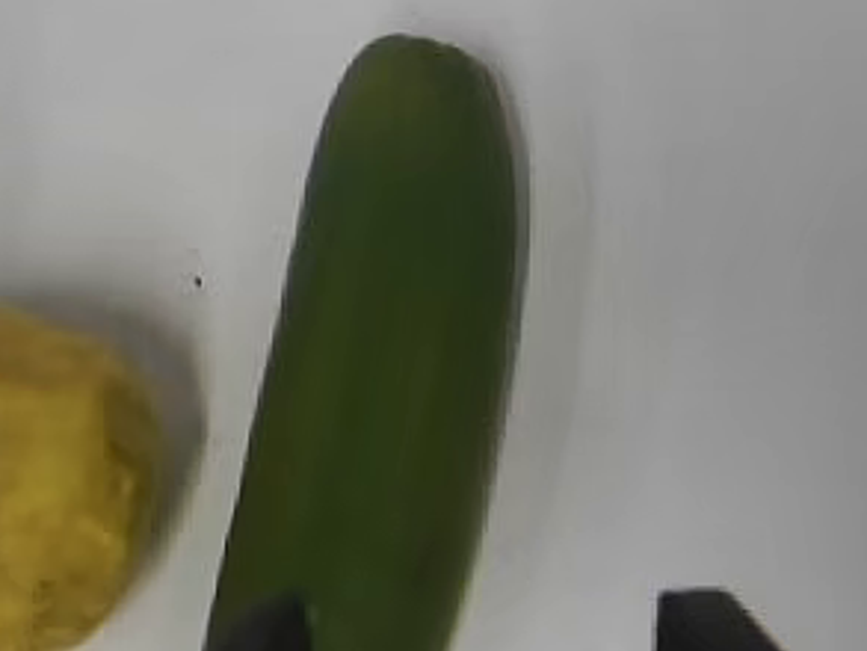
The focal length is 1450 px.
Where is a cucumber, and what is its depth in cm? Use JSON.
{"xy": [359, 510], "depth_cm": 27.7}
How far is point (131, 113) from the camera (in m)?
0.34
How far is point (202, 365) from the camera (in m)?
0.32
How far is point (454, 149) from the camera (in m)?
0.29
